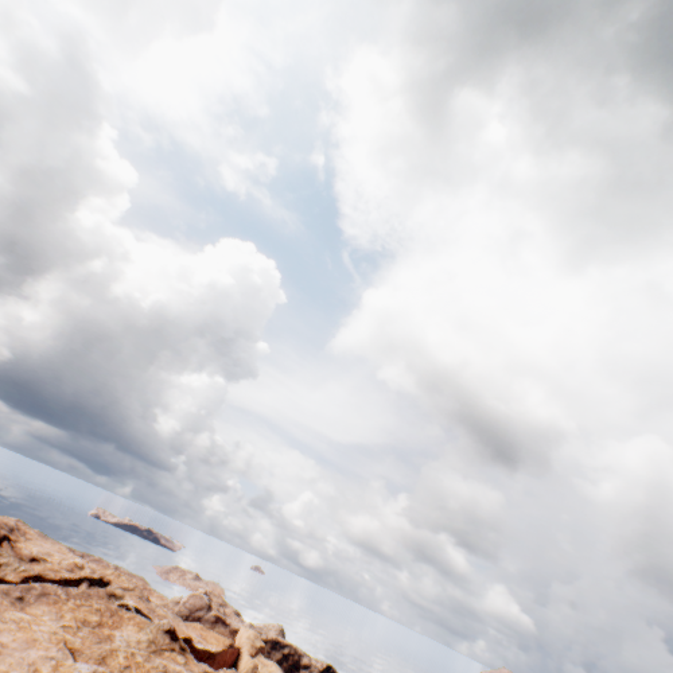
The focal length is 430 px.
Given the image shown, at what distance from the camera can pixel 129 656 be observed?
144 ft

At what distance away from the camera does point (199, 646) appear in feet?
232

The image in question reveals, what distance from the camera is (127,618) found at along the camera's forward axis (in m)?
60.4

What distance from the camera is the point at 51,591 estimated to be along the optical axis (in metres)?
55.0

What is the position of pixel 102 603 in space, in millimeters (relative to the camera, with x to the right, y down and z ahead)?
(-31406, 35883, 59886)

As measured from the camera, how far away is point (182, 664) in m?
55.5

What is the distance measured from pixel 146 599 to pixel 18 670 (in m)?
47.0

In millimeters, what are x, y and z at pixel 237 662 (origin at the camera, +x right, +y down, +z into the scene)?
(-17403, 57655, 78421)

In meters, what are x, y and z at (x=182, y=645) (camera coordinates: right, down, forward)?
(-20.78, 41.69, 60.05)

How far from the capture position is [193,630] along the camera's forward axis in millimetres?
77099

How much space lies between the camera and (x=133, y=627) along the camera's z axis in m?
58.9

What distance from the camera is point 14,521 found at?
78077 millimetres

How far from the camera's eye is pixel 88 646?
47.1m
